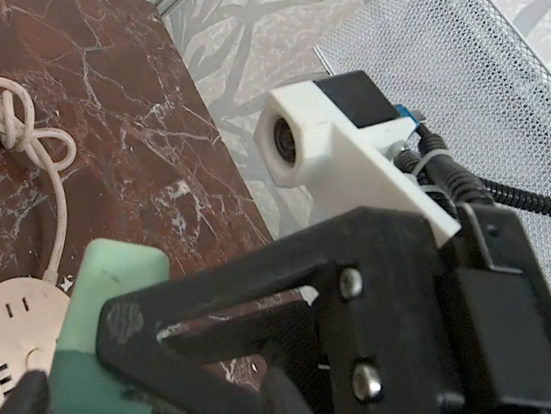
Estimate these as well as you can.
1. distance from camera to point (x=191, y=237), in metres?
0.542 m.
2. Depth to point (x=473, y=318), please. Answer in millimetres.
123 mm.
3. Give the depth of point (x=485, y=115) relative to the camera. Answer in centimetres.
65.2 cm.
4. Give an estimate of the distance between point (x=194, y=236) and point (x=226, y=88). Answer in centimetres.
33.2 cm.
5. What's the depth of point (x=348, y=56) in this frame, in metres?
0.697 m.
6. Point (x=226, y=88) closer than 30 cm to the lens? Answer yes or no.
No.
